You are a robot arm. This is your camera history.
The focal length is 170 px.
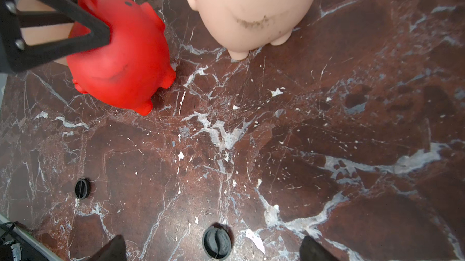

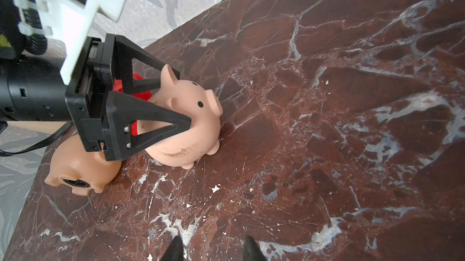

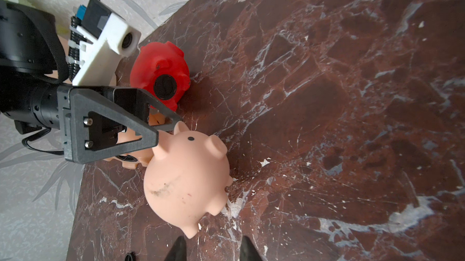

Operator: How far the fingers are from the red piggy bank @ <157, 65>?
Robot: 27.3cm.
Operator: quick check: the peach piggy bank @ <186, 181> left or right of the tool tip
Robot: Left.
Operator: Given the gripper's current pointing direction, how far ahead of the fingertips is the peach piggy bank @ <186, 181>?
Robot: 8.3cm.
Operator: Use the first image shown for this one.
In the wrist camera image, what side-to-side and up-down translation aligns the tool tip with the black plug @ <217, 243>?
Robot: Right: 0.6cm and down: 10.6cm.
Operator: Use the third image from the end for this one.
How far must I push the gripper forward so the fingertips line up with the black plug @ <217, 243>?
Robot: 7.5cm.
